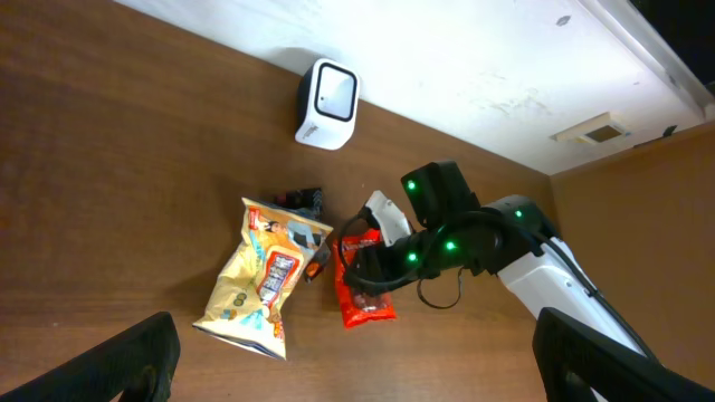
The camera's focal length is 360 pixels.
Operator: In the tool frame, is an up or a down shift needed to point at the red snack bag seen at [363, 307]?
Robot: down
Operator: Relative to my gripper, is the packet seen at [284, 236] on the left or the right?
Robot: left
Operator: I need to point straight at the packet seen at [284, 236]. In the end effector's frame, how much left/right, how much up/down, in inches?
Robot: left 3.8; down 6.9
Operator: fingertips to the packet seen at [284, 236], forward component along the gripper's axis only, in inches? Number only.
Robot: 13.1
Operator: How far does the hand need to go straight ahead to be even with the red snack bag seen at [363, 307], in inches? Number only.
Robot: 13.2
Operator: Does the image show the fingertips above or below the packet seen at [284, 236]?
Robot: below
